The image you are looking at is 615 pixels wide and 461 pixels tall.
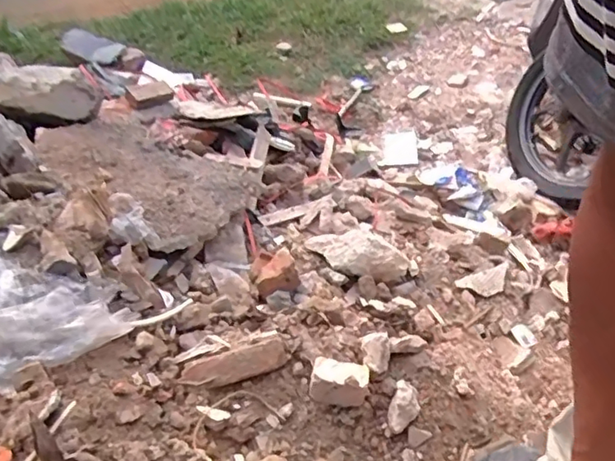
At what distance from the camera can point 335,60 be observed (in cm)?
209.7

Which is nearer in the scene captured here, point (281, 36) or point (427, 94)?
point (427, 94)

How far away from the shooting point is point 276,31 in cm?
220.9

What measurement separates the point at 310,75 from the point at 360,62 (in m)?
0.215

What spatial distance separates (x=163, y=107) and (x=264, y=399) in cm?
69.4

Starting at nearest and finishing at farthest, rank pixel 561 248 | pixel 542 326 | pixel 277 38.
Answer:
pixel 542 326 < pixel 561 248 < pixel 277 38

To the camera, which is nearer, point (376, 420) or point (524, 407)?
point (376, 420)

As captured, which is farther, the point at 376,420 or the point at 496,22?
the point at 496,22

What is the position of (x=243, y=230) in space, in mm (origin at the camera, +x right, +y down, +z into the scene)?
(-126, 1, 1102)

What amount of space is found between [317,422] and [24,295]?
468 mm

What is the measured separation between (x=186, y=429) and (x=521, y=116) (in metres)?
1.220

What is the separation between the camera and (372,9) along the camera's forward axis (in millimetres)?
2383

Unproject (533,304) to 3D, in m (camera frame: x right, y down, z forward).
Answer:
(0.471, 0.154, 1.171)

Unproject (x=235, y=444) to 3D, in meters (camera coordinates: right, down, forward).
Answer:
(-0.107, 0.315, 0.825)

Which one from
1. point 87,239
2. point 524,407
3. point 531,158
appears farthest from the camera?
point 531,158

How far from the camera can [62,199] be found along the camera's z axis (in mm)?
888

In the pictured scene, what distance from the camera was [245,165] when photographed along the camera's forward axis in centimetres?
124.6

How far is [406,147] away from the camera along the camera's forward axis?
1671 mm

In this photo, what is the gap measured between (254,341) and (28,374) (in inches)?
12.44

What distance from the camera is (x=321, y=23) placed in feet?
7.314

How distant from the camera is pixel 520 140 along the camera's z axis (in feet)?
5.037

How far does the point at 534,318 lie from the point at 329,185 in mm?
532

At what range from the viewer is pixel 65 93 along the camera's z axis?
1.048 meters
